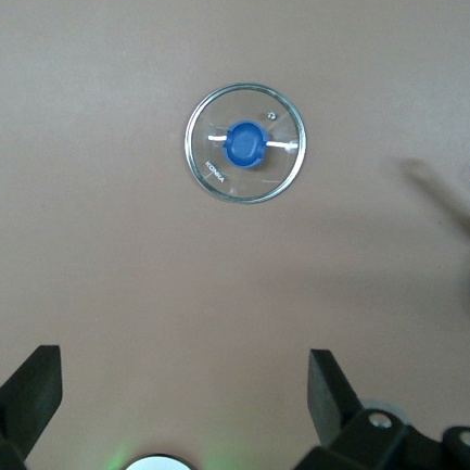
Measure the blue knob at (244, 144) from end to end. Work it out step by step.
Actual span ≈ 6.0 cm
Edges: (239, 166), (251, 122)
Span in the image = √((251 − 239)² + (166 − 122)²) = 46 px
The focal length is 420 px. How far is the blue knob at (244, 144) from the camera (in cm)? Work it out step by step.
Depth = focal length × actual span ÷ span in the image = 420 × 6.0 ÷ 46 = 54.8 cm
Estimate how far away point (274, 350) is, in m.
0.659
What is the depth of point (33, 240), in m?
0.652
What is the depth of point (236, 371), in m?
0.668
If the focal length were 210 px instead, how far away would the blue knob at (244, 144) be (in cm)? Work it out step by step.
Depth = focal length × actual span ÷ span in the image = 210 × 6.0 ÷ 46 = 27.4 cm
